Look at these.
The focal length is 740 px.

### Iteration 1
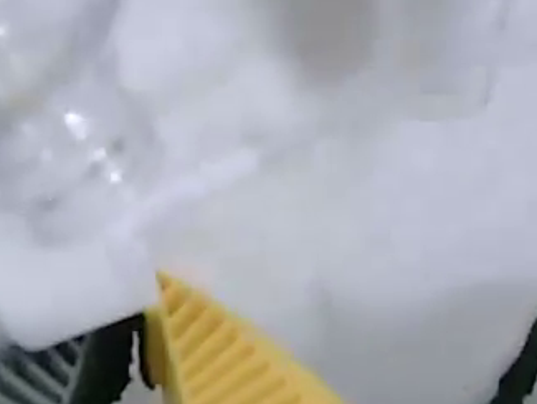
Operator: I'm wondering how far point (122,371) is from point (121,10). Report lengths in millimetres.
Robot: I'd say 57 mm.

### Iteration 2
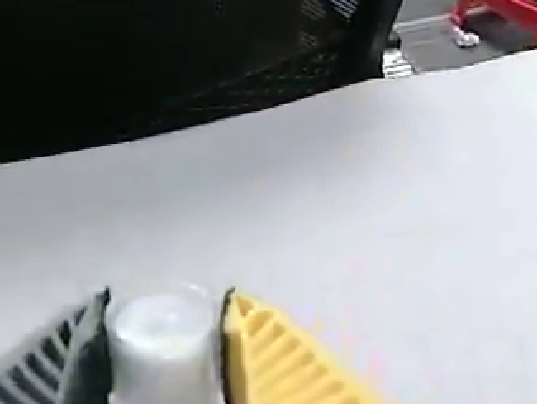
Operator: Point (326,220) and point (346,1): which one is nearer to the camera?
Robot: That's point (326,220).
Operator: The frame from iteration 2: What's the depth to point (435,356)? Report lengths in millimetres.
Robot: About 326 mm.

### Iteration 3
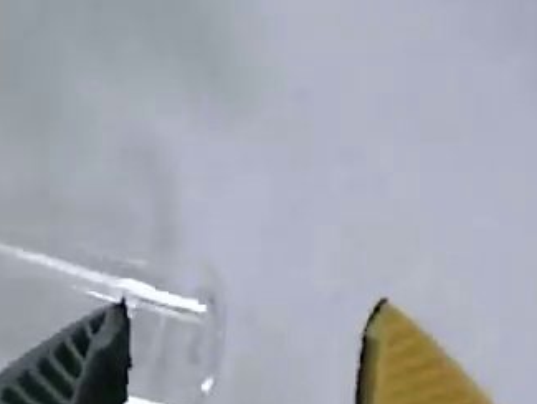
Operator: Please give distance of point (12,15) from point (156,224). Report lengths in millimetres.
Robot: About 53 mm, straight-line.
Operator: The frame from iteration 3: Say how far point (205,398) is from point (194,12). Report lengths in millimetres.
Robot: roughly 86 mm
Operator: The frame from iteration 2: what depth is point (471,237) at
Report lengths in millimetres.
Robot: Approximately 372 mm.

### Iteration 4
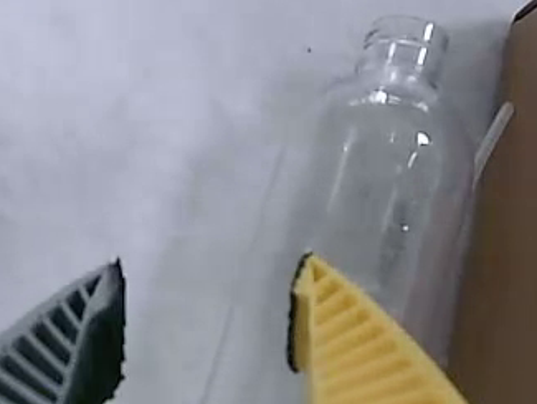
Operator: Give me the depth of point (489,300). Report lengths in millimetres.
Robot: That's 170 mm.
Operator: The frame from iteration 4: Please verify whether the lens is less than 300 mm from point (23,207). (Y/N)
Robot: Y
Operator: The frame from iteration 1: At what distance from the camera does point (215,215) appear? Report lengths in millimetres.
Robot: Close to 115 mm.
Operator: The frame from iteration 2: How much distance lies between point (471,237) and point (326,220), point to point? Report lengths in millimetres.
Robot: Estimated: 68 mm.
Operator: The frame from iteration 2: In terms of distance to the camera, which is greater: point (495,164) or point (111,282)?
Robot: Point (495,164), it's more distant.
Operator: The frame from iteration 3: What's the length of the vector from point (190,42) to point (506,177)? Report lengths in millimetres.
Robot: My estimate is 87 mm.
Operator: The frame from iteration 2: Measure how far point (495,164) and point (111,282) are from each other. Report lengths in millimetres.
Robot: Best guess: 209 mm.
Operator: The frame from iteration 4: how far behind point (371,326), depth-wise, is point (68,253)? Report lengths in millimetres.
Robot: 47 mm, approximately.
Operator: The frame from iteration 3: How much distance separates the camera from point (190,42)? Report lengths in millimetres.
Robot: Roughly 155 mm from the viewpoint.
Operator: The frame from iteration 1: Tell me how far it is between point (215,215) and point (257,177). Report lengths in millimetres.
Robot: roughly 9 mm
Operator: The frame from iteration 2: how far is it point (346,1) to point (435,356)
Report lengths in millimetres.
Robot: They're about 295 mm apart.
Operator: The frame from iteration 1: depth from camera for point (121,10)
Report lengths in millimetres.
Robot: Its depth is about 93 mm.
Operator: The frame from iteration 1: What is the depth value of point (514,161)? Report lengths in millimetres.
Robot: Looks like 137 mm.
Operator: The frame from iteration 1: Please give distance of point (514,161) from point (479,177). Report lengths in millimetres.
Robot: My estimate is 7 mm.
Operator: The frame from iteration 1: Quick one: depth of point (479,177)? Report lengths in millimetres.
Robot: I'd say 135 mm.
